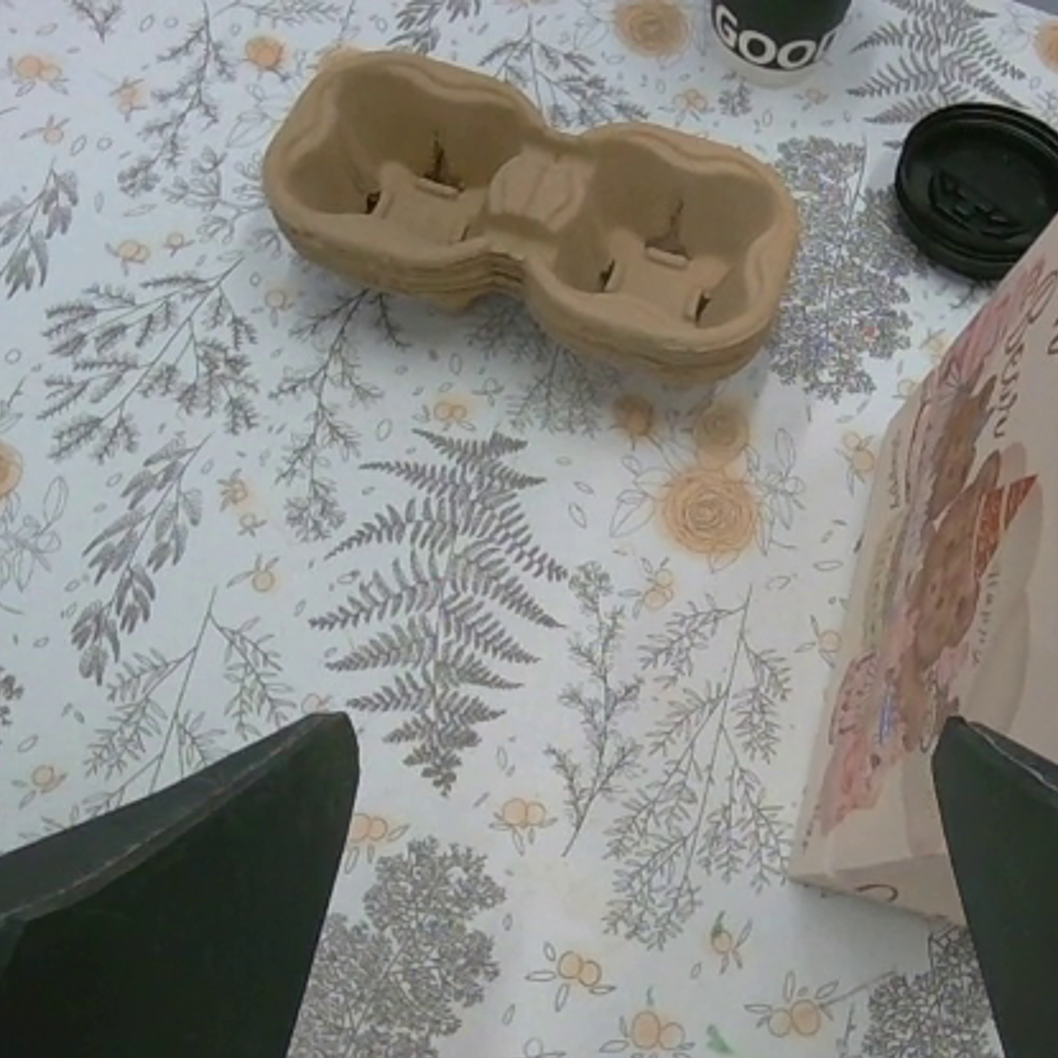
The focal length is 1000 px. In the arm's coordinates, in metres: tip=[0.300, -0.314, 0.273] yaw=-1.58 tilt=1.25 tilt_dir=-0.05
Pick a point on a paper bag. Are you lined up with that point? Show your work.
Paper bag: at (1051, 592)
Spot straight below the gripper: (571, 901)
Gap right in the image ≈ 0.087 m
Gap up in the image ≈ 0.042 m
Image right, in the arm's axes = (cos(yaw), sin(yaw)) = (cos(-1.58), sin(-1.58)) = (-0.009, -1.000)
Image up, in the arm's axes = (-sin(yaw), cos(yaw)) = (1.000, -0.009)
Move = gap right × image right + gap up × image up = 0.087 × (-0.009, -1.000) + 0.042 × (1.000, -0.009) = (0.041, -0.087) m
Goal = tip + move = (0.300, -0.314) + (0.041, -0.087) = (0.341, -0.401) m
Length of the move = √(0.041² + (-0.087)²) = 0.096 m
Lined up (within 0.02 m)? 0.096 ≥ 0.02, so no
